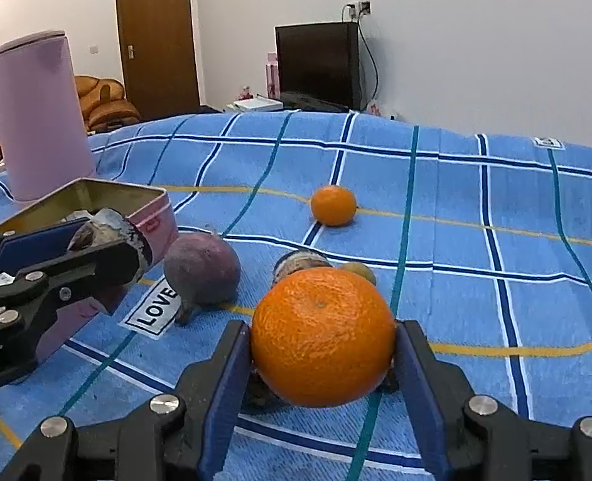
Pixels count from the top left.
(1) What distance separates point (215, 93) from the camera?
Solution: approximately 396.6 cm
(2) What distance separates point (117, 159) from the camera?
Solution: approximately 51.9 cm
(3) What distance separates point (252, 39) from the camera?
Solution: approximately 281.5 cm
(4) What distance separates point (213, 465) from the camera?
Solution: approximately 6.8 cm
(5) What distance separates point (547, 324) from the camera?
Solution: approximately 20.1 cm
